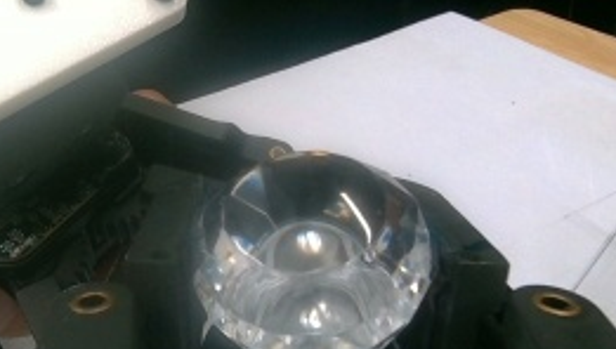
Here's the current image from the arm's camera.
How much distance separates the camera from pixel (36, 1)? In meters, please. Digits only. 0.089
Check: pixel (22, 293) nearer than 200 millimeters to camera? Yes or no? Yes
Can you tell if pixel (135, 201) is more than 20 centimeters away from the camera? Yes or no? No
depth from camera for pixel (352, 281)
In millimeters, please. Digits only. 72
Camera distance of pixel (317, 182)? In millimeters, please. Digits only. 79
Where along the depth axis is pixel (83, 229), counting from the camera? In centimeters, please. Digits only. 12.5
